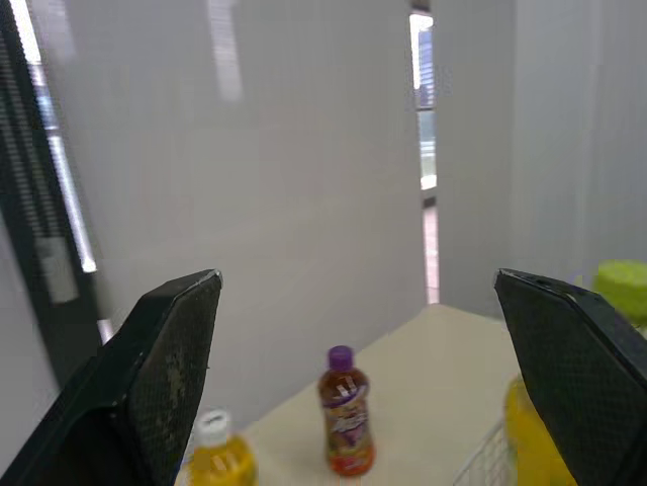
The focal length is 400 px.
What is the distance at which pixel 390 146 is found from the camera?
0.792 metres

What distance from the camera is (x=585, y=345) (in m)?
0.067

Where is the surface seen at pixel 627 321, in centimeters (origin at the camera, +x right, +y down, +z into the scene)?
(5.2, 1.3, 6.8)

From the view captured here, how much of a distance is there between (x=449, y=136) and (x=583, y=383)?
34.56 inches

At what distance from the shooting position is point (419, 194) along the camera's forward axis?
870 mm

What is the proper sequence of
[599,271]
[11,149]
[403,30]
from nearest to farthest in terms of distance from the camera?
1. [599,271]
2. [11,149]
3. [403,30]

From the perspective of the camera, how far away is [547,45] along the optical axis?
2.491ft

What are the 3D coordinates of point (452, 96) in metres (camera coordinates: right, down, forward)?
(0.277, -0.319, 0.851)

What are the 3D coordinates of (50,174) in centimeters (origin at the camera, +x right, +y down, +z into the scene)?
(-30.9, -7.9, 44.3)

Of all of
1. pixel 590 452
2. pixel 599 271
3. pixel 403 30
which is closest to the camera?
pixel 590 452

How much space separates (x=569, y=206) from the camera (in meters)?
0.806

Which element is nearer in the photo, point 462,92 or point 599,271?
point 599,271

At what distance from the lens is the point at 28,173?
0.430 meters

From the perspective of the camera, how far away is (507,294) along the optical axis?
0.095m

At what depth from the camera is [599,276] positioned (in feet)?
0.622

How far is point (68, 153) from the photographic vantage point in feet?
1.462

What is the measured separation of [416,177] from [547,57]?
339mm

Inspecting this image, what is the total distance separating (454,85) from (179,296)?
2.941ft

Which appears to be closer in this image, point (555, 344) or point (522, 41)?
point (555, 344)

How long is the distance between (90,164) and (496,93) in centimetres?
75.4

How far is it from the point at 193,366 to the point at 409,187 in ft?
2.655

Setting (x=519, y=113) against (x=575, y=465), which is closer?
(x=575, y=465)
